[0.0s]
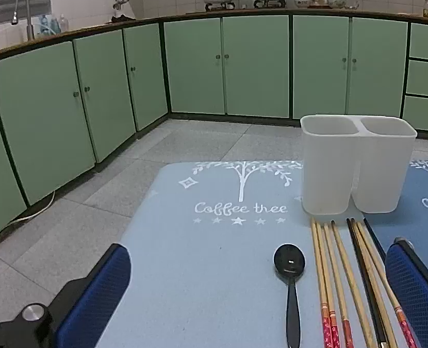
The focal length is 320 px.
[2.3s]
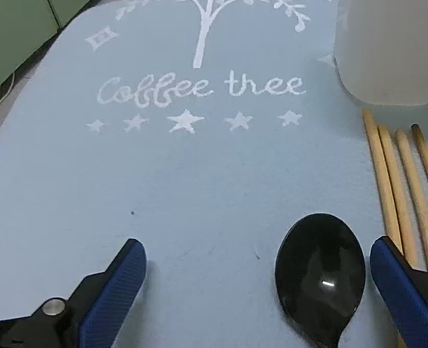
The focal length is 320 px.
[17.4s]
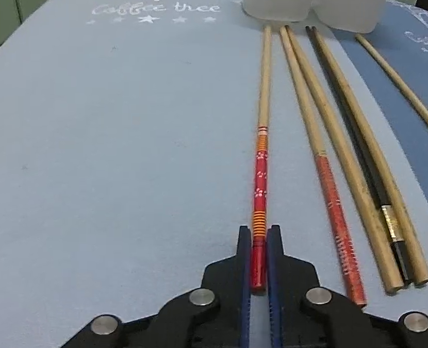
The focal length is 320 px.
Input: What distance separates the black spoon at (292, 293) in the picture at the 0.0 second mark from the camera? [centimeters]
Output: 30.0cm
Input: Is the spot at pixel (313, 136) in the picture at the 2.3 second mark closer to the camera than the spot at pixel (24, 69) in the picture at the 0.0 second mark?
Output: yes
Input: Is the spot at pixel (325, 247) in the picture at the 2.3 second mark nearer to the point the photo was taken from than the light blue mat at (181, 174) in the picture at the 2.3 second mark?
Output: yes
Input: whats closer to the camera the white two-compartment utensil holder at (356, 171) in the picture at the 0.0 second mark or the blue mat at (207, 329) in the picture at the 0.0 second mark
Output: the blue mat
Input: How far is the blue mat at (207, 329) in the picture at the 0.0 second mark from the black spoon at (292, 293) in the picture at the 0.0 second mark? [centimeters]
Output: 9.3cm
